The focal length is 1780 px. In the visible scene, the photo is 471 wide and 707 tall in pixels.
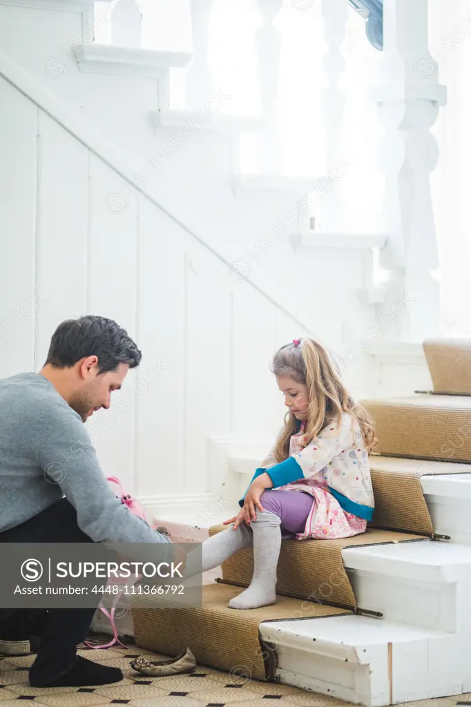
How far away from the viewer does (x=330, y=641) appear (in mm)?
3602

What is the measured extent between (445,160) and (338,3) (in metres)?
1.92

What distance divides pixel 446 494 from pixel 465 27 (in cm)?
373

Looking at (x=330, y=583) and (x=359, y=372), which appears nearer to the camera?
(x=330, y=583)

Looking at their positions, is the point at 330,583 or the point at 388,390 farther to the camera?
the point at 388,390

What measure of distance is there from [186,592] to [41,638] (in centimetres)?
65

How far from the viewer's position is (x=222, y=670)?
4.11 m

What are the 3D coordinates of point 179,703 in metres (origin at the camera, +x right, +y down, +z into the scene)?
(-0.11, 0.71, 3.59)

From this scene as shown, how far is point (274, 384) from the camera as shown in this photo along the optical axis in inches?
232

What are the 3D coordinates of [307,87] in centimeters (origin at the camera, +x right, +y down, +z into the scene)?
(25, -93, 620)

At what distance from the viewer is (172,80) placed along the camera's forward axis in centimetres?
595

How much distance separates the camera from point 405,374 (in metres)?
6.01

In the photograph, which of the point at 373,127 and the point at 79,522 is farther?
the point at 373,127

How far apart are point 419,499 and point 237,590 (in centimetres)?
58

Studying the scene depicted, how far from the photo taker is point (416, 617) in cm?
389

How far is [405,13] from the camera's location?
19.9 feet

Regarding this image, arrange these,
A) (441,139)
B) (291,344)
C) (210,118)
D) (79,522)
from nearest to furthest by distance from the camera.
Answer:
(79,522), (291,344), (210,118), (441,139)

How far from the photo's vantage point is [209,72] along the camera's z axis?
575cm

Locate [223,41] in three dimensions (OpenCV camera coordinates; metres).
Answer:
(-0.04, -1.06, 6.04)

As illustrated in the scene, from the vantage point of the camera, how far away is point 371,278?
6159mm

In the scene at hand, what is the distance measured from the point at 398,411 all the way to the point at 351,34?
10.6ft

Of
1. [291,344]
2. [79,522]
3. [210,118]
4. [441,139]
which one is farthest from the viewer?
[441,139]

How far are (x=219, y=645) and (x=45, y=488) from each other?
57 centimetres
